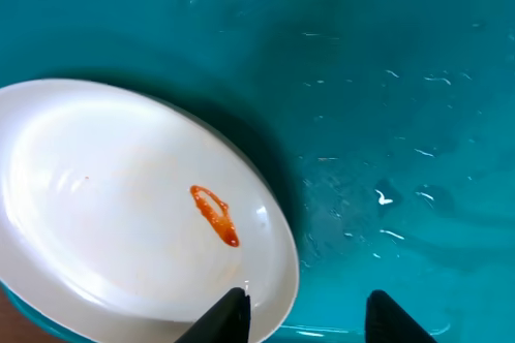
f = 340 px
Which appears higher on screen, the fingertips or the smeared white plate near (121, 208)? The smeared white plate near (121, 208)
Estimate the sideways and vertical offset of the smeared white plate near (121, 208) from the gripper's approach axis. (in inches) 4.1 inches left, 0.9 inches down
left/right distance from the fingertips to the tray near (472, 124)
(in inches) 2.9 inches right
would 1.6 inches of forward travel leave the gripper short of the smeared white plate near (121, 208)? Yes
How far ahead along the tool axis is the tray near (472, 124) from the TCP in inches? 3.0 inches
